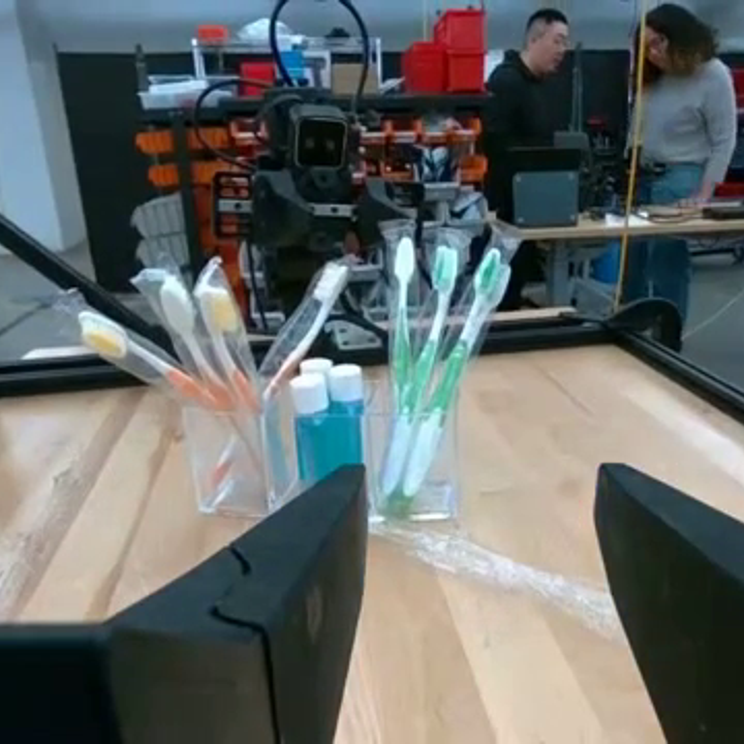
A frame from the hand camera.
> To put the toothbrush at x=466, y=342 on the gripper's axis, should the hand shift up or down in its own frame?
down
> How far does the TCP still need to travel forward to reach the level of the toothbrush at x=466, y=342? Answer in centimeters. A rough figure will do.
36
